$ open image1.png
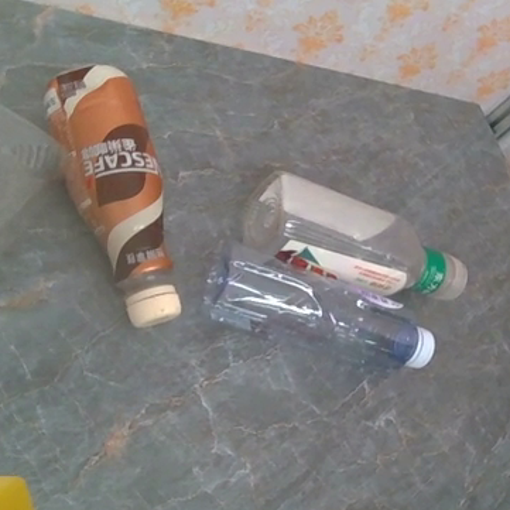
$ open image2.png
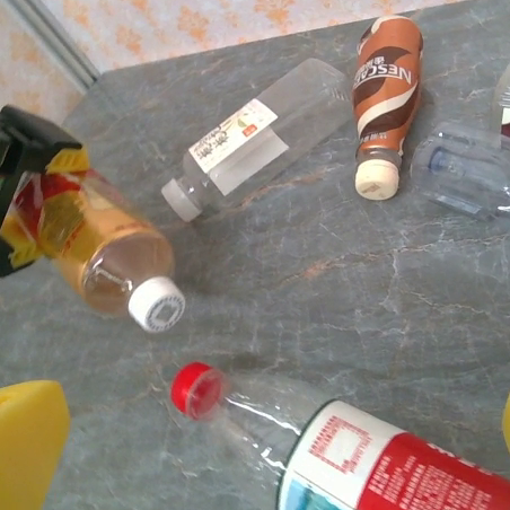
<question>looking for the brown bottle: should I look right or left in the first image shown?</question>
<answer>Left</answer>
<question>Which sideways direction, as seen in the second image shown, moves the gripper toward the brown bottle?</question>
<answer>Right</answer>
